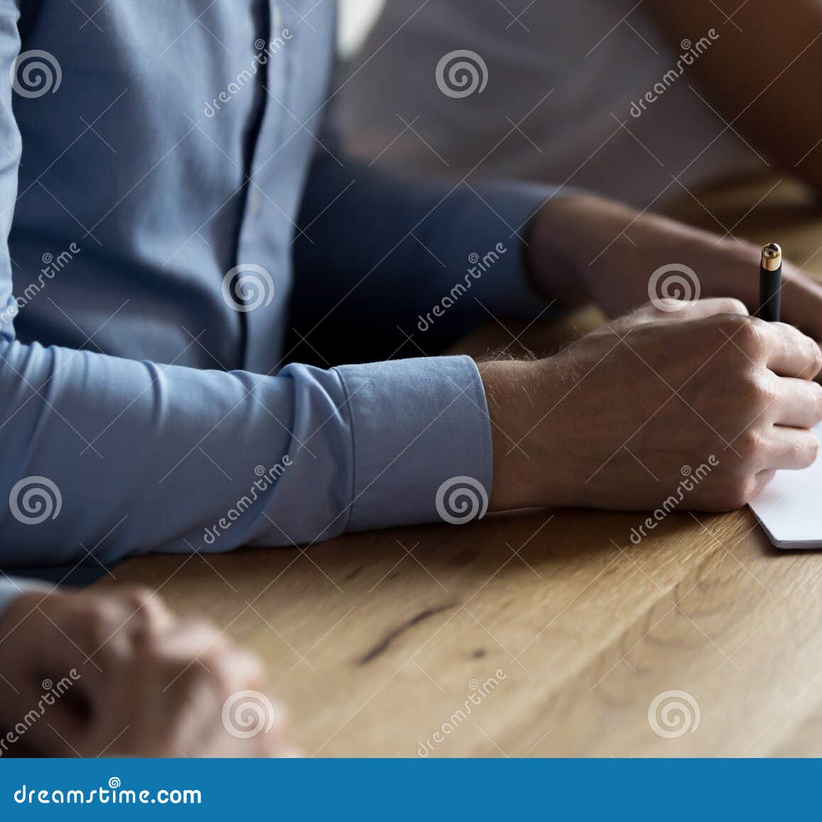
What's the 3D distance the spot at pixel column 82, row 500 to the shirt cuff located at column 418, row 442?
roughly 14.3 centimetres

What depth does the camera see the black pen located at column 770, row 284 at?
About 77.0 centimetres from the camera.

Depth ordering question: the spot at pixel column 79, row 189 in front of the spot at pixel column 523, row 295 relative to the camera? Reply YES or NO.
YES

Between the black pen located at column 770, row 284 and the spot at pixel column 156, row 478, what's the distance?
I'd say 30.9 centimetres.

What's the distance to the shirt cuff located at column 418, row 442 from the camera position?
I'd say 68.7 centimetres.

Depth to the spot at pixel column 82, row 500, please.
Close to 65.2 centimetres.

How far are the spot at pixel column 79, row 189 and the spot at pixel column 523, row 295 from each other?
Just about 28.4 centimetres.

If I'm looking through this camera, how far away is the spot at pixel column 156, row 478?
Depth: 65.9 centimetres.

